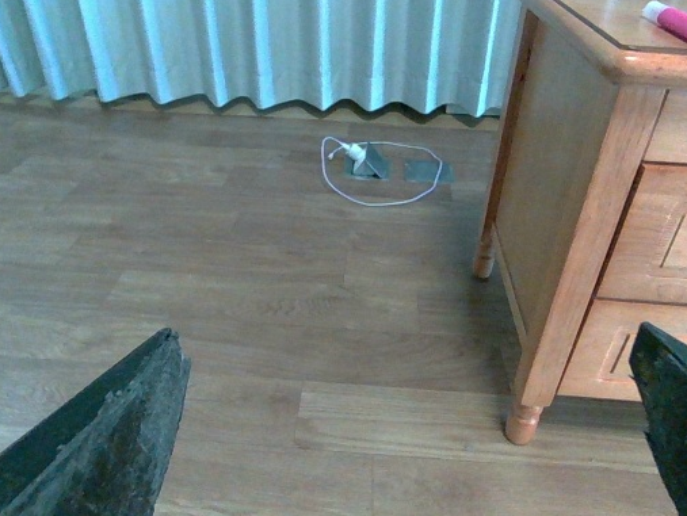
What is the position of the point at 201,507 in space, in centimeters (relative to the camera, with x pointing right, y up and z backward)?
(-16.7, -29.2, -64.1)

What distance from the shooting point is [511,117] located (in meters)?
0.803

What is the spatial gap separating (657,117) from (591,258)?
0.476ft

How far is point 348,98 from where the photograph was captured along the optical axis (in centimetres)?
168.7

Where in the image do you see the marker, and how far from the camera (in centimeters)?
(684, 26), 42.3 centimeters

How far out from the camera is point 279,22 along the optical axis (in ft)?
5.005

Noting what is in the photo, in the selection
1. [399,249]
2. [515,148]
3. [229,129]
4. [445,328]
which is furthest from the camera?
[229,129]

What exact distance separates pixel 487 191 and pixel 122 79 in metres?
1.244

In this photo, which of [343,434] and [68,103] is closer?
[343,434]

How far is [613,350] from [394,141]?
1.062 m

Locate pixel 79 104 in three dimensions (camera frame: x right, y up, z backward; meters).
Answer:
(-0.834, 0.484, -1.690)

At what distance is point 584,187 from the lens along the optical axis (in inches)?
19.11

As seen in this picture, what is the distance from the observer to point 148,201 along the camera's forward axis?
3.997ft

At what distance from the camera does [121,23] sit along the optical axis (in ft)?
5.040

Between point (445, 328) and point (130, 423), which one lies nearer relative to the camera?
point (130, 423)

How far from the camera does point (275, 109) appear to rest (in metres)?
1.706

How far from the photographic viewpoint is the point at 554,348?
596 mm

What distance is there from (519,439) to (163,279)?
0.657m
